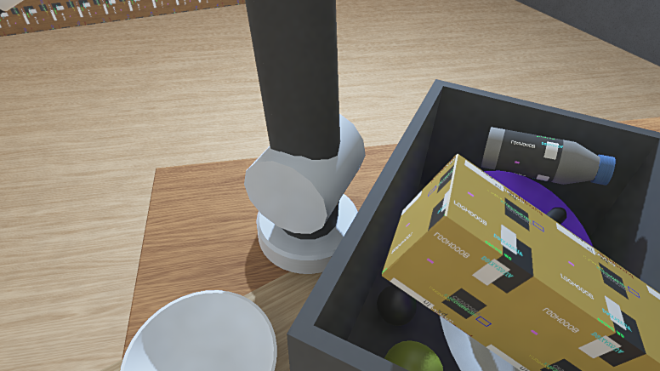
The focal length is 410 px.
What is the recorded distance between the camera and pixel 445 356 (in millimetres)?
433

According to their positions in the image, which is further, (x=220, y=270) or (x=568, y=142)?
(x=220, y=270)

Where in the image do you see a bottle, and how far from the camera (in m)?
(545, 158), 0.430 m

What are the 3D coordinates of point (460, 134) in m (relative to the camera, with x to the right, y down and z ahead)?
(0.172, -0.068, 0.541)

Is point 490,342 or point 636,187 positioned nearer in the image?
point 490,342

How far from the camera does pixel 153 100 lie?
2032mm

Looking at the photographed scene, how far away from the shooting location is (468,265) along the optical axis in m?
0.233

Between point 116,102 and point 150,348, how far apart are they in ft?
6.296

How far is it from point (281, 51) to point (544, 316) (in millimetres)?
267

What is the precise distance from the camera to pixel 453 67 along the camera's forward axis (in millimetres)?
2374

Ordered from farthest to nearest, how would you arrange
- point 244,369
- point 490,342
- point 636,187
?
point 636,187 > point 244,369 > point 490,342

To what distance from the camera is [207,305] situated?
43.6cm

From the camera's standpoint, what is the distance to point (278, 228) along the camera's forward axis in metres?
0.510

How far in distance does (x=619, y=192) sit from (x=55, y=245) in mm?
1555

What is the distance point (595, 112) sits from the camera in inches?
81.24

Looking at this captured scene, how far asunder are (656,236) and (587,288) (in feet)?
0.672

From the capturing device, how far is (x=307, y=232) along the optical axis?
1.490 ft

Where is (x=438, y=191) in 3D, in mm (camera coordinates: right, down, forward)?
(68, 4, 259)
